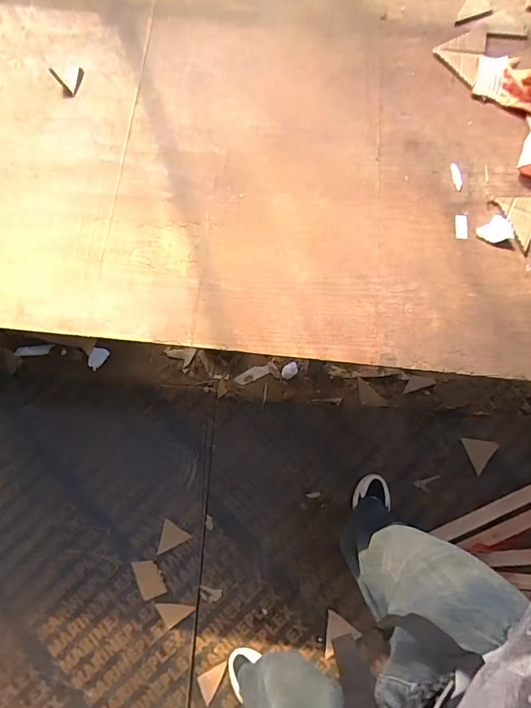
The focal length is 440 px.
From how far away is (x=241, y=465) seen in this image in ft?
4.215

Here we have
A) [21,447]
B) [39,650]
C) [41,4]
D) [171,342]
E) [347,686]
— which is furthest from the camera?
[21,447]

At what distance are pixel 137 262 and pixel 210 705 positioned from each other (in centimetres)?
113.2

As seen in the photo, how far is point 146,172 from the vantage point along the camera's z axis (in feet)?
2.730

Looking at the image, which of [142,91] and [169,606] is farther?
[169,606]

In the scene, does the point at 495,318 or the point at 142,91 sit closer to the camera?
the point at 495,318

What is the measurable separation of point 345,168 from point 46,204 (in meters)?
0.562

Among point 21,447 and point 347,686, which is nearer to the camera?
point 347,686

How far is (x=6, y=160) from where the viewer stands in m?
0.852

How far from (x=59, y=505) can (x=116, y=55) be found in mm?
1139

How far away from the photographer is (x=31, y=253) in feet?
2.607

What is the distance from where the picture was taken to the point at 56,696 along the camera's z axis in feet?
3.820

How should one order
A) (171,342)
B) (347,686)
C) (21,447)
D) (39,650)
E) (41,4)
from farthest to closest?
(21,447), (39,650), (41,4), (171,342), (347,686)

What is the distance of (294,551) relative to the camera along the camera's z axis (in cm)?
124.2

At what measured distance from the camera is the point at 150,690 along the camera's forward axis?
3.776 feet

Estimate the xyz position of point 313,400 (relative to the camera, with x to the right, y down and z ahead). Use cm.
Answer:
(14.8, 14.4, 135.6)

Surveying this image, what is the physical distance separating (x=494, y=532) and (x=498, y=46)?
133.1cm

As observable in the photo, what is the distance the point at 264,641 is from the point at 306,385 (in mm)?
709

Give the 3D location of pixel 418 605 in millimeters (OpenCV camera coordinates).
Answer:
(211, 346, 610)

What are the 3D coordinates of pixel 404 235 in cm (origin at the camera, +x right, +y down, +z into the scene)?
(25.0, -21.4, 79.7)

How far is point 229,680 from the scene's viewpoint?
115.3cm

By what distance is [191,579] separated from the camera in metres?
1.216

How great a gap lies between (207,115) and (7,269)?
46.7 centimetres
